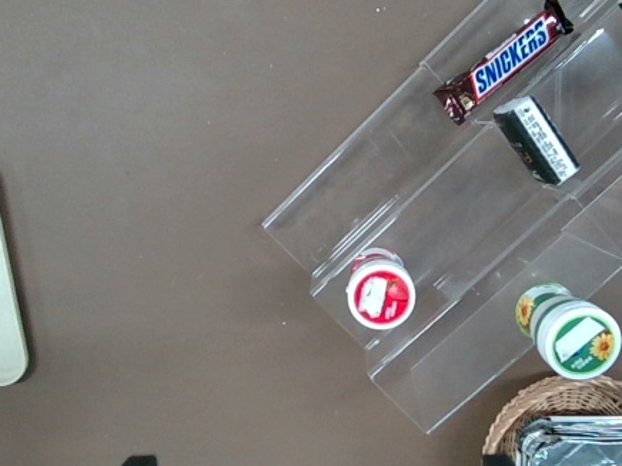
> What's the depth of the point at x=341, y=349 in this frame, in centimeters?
around 63 cm
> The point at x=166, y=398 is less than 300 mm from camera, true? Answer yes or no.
no
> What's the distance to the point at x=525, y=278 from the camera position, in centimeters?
around 51 cm
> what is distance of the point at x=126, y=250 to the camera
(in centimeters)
around 62 cm
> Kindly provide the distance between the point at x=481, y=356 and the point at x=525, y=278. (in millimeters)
around 87 mm
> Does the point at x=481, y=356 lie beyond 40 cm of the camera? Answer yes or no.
yes
